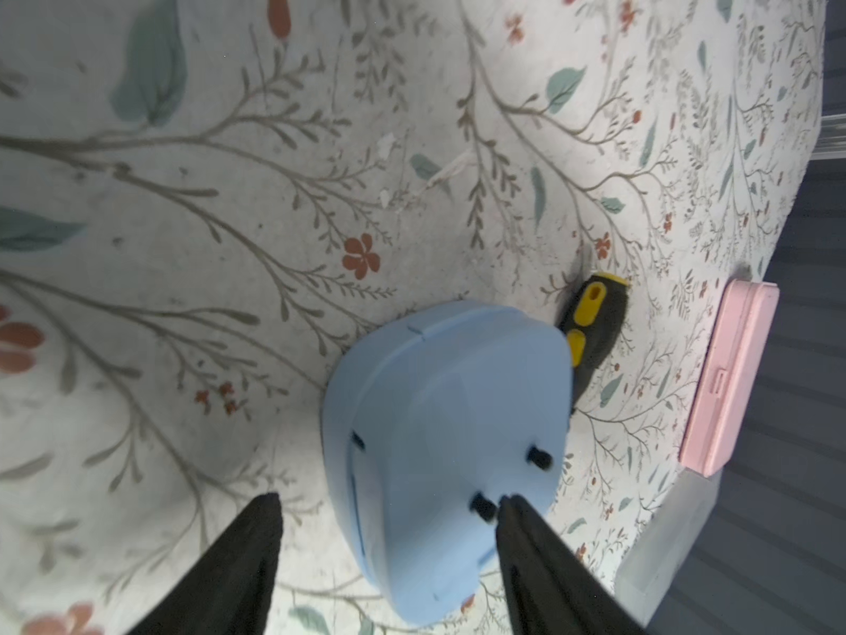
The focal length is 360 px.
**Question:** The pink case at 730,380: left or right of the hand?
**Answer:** Right

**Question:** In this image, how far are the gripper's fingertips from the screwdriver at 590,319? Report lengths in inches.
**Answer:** 5.7 inches

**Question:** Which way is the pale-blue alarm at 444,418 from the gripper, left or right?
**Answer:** Right

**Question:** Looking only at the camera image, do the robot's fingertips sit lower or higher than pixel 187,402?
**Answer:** Lower

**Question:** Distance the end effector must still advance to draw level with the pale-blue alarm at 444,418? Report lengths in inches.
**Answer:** 0.6 inches

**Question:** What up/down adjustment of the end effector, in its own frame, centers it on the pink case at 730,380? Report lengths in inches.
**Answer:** Down by 5.2 inches

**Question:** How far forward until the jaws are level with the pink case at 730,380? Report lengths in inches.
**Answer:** 9.3 inches

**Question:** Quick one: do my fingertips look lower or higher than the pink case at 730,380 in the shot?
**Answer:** Lower

